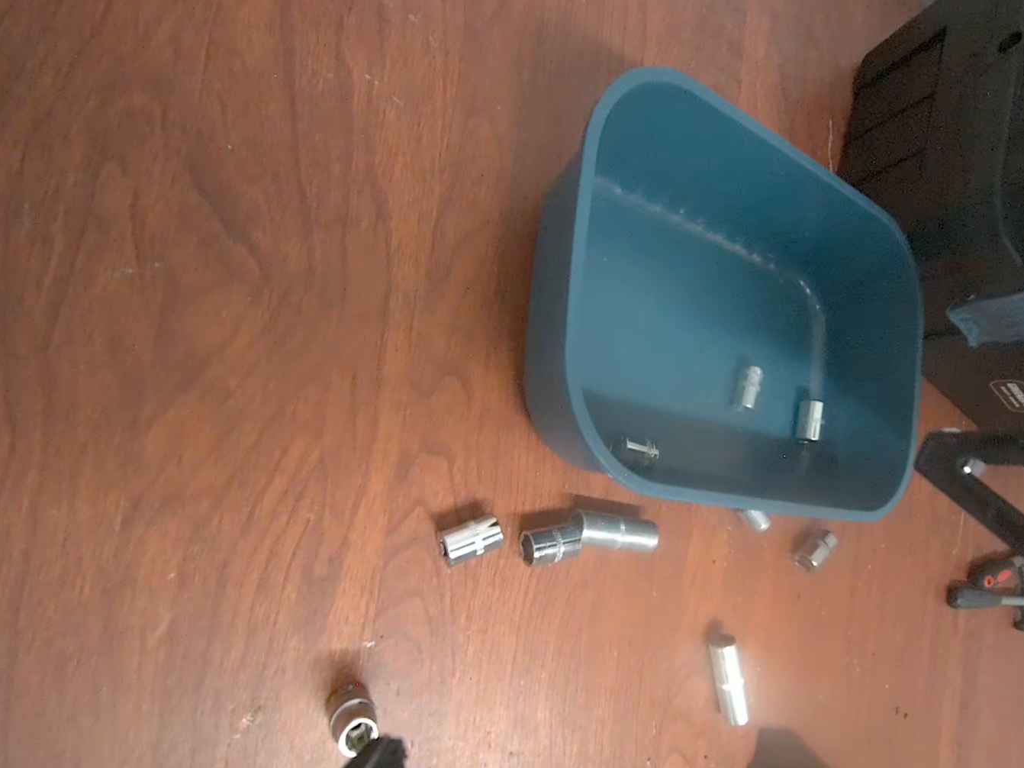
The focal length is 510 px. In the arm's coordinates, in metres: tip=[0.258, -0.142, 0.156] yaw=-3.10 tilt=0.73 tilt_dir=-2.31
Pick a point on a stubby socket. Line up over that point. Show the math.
Stubby socket: at (351, 720)
Going straight down, the gripper lands at: (403, 585)
Error right in the image ~ -0.024 m
Error up in the image ~ -0.038 m
Image right, in the arm's axes = (cos(yaw), sin(yaw)) = (cos(-3.10), sin(-3.10)) = (-0.999, -0.042)
Image up, in the arm's axes = (-sin(yaw), cos(yaw)) = (0.042, -0.999)
Move = error right * image right + error up * image up = -0.024 * (-0.999, -0.042) + (-0.038) * (0.042, -0.999) = (0.022, 0.039) m
Target = tip + move = (0.258, -0.142) + (0.022, 0.039) = (0.280, -0.103) m
Distance to move = sqrt(0.022**2 + 0.039**2) = 0.045 m
Already lined up (within 0.02 m)? 0.045 >= 0.02, so no
